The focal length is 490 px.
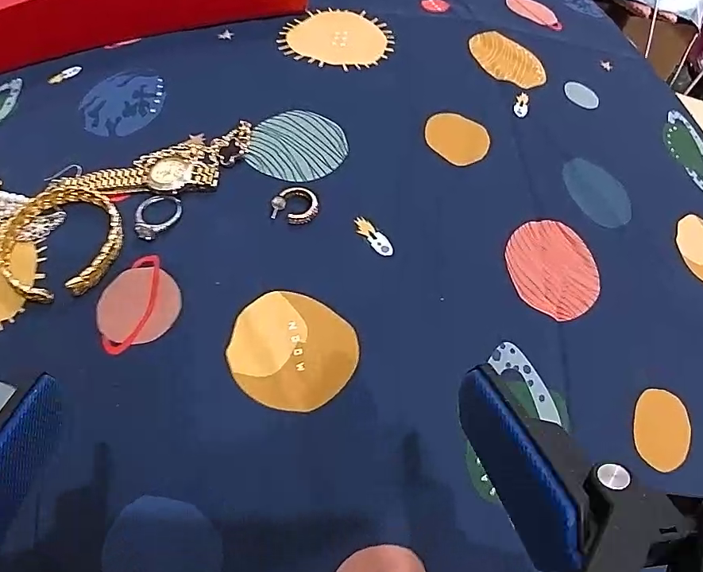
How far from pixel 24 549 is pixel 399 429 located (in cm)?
13.8

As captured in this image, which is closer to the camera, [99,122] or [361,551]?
[361,551]

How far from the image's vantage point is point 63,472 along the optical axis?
5.62 inches

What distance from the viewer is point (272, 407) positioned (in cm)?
16.4

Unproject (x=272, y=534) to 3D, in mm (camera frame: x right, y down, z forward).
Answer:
(-22, 80, 143)

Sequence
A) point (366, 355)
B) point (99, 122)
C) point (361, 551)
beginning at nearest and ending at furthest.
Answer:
point (361, 551), point (366, 355), point (99, 122)

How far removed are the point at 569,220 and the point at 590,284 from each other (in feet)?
0.110

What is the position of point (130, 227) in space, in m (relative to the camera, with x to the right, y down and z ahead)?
(-0.095, -0.024, 0.196)

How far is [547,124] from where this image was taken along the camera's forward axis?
24.7 cm

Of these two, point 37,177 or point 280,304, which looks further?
point 37,177

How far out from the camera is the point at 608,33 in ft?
1.043

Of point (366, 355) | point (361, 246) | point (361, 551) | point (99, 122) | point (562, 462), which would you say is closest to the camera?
point (562, 462)

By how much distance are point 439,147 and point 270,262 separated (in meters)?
0.102

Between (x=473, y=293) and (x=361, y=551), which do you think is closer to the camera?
(x=361, y=551)

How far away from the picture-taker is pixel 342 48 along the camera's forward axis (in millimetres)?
267

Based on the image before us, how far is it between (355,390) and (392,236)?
0.067m

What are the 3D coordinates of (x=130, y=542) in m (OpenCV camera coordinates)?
(-0.068, 0.087, 0.135)

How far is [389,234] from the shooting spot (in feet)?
0.667

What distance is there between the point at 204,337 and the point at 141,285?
1.42 inches

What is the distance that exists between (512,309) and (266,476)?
4.37 inches

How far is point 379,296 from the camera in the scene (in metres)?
0.188

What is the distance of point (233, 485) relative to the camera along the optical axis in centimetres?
14.9

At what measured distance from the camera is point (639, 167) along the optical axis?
9.39 inches
